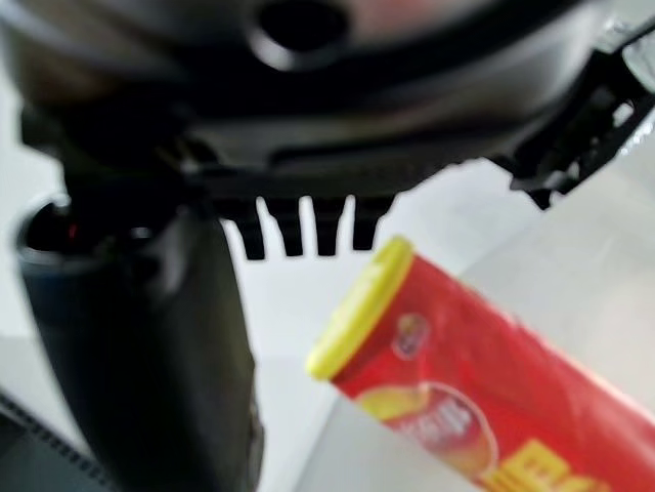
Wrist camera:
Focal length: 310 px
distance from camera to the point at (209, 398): 7.7 cm
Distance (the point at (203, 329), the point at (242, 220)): 6.1 cm
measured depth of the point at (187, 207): 6.3 cm
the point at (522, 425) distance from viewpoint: 11.6 cm
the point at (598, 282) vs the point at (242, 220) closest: The point at (242, 220)
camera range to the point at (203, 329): 7.1 cm
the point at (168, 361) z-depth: 6.7 cm
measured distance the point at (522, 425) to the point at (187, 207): 13.6 cm
